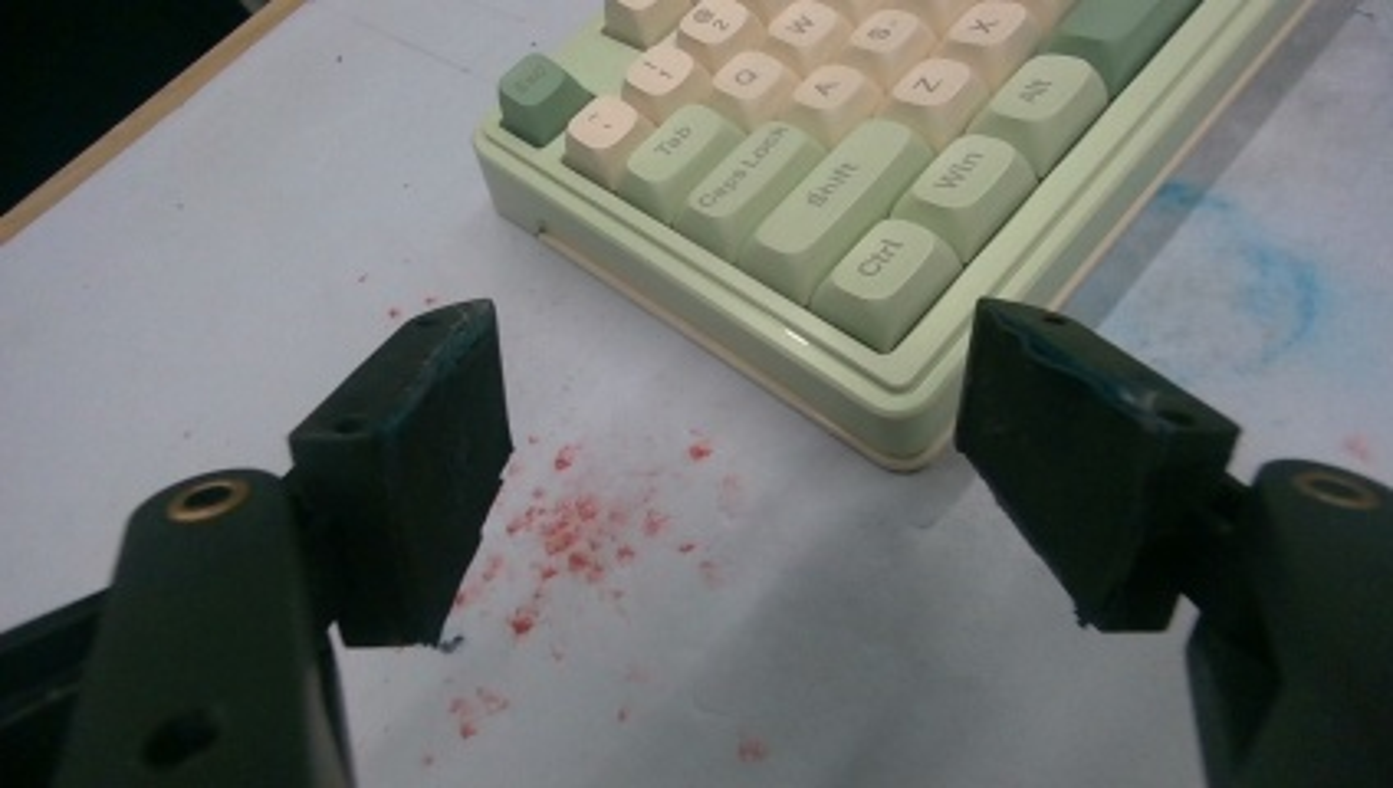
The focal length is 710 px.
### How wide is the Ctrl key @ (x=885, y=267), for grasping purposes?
2 cm

